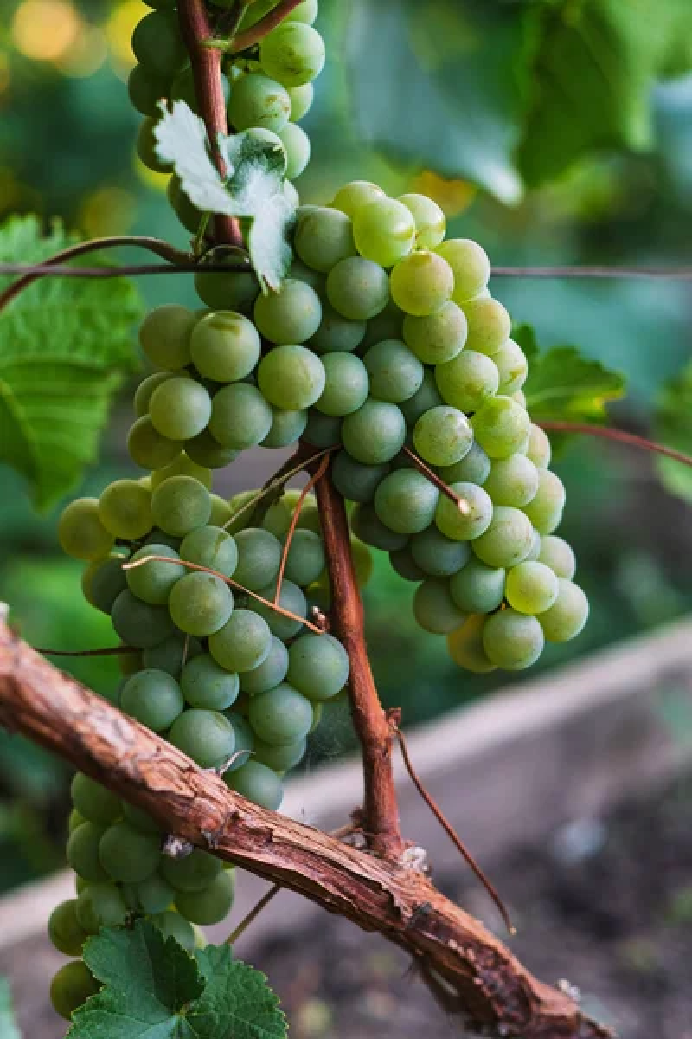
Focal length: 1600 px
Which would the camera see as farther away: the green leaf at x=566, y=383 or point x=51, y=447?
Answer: point x=51, y=447
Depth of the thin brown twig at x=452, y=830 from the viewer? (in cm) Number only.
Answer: 35.4
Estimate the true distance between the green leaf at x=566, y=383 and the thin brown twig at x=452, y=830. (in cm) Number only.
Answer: 12.1
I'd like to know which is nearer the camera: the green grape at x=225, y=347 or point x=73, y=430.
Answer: green grape at x=225, y=347
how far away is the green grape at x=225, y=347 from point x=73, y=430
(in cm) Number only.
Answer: 19.9
